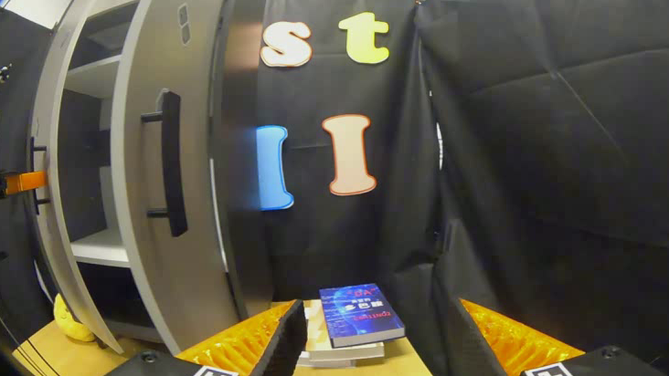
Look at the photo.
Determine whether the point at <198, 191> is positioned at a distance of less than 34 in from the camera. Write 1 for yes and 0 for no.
1
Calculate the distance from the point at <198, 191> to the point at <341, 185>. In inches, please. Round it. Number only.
24
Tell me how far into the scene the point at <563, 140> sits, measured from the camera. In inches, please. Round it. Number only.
17
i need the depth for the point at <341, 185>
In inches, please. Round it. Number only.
36
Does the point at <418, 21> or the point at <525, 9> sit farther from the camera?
point at <418, 21>
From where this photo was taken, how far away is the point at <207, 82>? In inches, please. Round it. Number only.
14
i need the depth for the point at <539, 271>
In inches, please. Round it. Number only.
21
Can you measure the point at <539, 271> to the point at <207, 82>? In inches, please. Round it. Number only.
31
